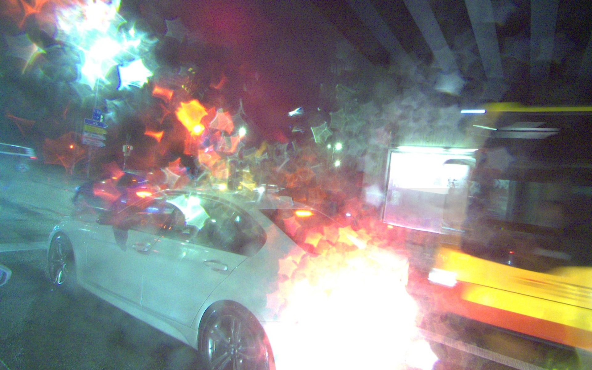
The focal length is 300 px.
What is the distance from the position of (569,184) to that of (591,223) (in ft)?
1.50

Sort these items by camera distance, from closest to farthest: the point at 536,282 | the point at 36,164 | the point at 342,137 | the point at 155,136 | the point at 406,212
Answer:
the point at 536,282 < the point at 406,212 < the point at 36,164 < the point at 342,137 < the point at 155,136

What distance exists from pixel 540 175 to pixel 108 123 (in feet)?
95.1

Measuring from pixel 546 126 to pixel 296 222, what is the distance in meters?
3.08

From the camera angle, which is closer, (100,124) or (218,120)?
(100,124)

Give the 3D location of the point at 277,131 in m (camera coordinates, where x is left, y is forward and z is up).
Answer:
(1.85, 28.48, 5.54)

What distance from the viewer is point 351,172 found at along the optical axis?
56.6ft

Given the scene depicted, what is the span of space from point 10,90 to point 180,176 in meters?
30.8

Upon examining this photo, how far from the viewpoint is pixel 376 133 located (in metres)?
11.2

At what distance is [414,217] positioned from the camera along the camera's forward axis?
1036 centimetres

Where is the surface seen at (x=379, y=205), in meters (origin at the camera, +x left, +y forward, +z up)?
(-2.41, 8.90, -0.34)

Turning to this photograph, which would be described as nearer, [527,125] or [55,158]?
[527,125]

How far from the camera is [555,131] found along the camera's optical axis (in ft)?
11.2

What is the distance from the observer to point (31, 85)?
178ft

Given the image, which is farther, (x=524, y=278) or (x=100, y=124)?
(x=100, y=124)

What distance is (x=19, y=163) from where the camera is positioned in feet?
73.7

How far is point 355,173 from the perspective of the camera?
16.8 m

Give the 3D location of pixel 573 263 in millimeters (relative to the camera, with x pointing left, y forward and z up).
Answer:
(-2990, 3291, -735)

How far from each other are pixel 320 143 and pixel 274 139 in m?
8.87

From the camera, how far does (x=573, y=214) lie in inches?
133

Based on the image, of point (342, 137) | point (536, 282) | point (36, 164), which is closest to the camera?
point (536, 282)

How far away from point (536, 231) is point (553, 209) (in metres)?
0.33

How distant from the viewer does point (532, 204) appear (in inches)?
136
